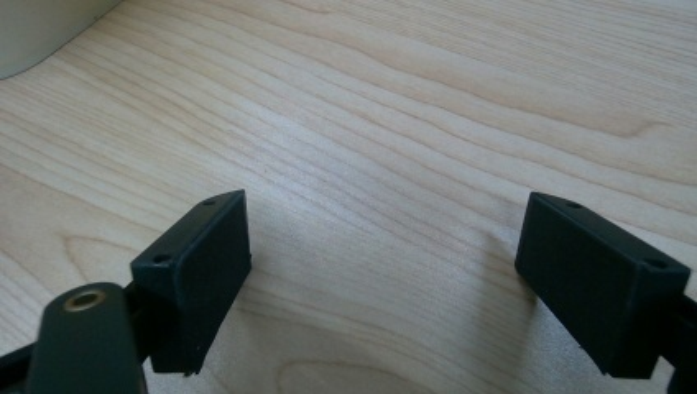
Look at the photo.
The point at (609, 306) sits 6.3 centimeters from the camera.
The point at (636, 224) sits 10.8 centimeters from the camera.
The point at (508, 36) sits 14.8 centimeters from the camera.
